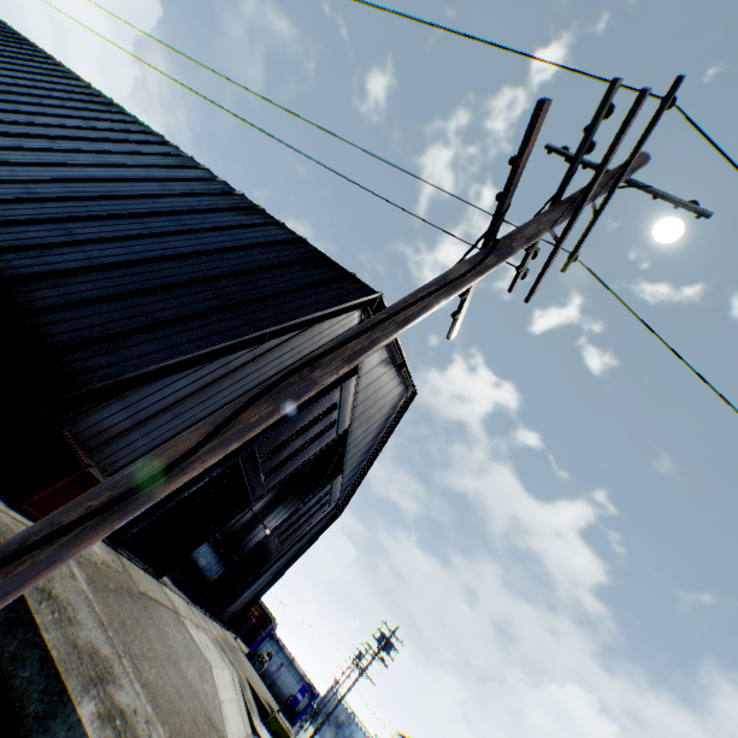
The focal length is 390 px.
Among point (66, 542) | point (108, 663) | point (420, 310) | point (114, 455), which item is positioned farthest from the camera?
point (114, 455)

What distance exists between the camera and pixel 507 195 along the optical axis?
10.3 feet

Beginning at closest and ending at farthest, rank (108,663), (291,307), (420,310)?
(420,310) → (108,663) → (291,307)

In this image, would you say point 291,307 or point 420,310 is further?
point 291,307

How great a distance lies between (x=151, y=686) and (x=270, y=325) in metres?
8.10

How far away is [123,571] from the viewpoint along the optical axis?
10.9 meters

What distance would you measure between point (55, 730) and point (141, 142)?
2166 centimetres

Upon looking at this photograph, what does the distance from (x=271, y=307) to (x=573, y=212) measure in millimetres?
9031

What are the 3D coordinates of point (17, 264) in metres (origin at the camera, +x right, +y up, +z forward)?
(-8.98, 2.68, 9.90)

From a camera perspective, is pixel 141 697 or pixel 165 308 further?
pixel 165 308

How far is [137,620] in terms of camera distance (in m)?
9.03

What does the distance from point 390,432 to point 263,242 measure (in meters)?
17.1

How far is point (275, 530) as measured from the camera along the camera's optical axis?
2219cm

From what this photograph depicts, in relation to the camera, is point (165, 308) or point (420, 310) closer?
point (420, 310)

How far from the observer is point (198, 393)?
10657 mm

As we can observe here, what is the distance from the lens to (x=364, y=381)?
18.8 meters

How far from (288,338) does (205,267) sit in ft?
11.2

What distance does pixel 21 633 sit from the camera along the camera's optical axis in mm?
4883

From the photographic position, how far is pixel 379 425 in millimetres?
25414

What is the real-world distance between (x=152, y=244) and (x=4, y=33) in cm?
2978

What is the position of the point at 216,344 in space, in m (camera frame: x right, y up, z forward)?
(-3.79, 0.60, 9.55)

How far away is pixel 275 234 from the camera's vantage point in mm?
15273

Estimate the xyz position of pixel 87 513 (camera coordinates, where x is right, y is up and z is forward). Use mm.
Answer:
(-1172, -599, 1608)
